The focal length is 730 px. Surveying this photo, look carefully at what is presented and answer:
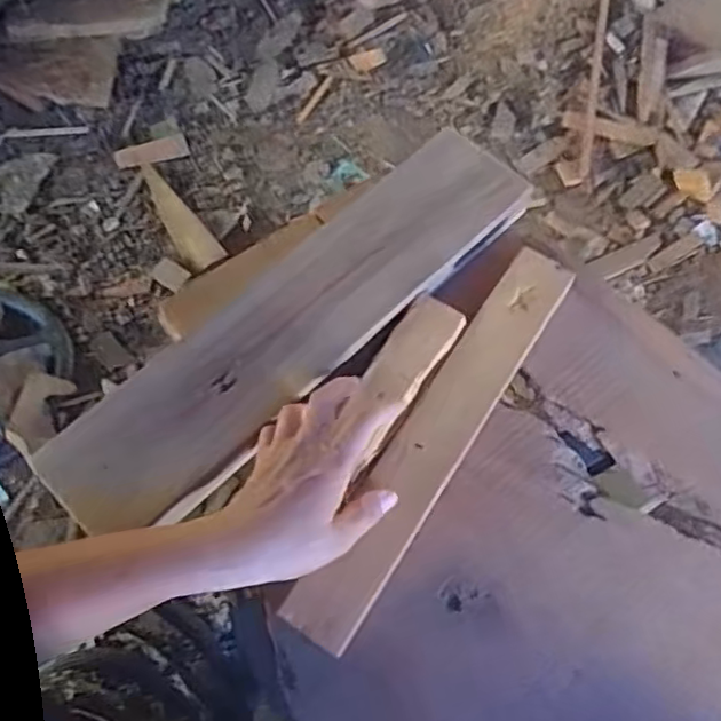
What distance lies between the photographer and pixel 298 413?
521 millimetres

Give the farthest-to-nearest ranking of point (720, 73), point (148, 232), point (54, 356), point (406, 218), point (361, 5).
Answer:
point (361, 5) → point (720, 73) → point (148, 232) → point (54, 356) → point (406, 218)

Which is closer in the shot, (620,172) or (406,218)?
(406,218)

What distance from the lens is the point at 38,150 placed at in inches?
68.99

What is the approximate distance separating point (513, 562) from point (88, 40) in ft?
5.625

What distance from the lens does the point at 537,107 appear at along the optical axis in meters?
1.723

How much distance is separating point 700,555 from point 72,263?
138.8cm

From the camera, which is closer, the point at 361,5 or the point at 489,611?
the point at 489,611

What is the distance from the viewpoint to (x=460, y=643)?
0.494 metres

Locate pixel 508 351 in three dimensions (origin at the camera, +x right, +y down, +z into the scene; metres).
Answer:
(0.117, -0.007, 0.579)

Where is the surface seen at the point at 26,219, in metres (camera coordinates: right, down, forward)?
(-0.750, -0.318, 1.642)

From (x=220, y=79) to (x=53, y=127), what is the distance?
1.376ft

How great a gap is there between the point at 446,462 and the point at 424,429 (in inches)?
1.16

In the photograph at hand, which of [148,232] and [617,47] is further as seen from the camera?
[617,47]

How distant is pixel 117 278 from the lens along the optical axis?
1548mm

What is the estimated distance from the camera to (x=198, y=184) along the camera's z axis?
1636 millimetres

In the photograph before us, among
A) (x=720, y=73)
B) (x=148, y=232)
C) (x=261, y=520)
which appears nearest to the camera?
(x=261, y=520)

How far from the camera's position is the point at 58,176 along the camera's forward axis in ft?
5.509

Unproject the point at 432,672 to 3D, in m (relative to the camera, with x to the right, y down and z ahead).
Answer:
(0.047, 0.207, 0.484)

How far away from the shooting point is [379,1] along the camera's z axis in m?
1.986

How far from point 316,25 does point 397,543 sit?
1.654 metres

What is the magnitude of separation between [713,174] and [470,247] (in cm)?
121.2

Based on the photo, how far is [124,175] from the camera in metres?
1.659
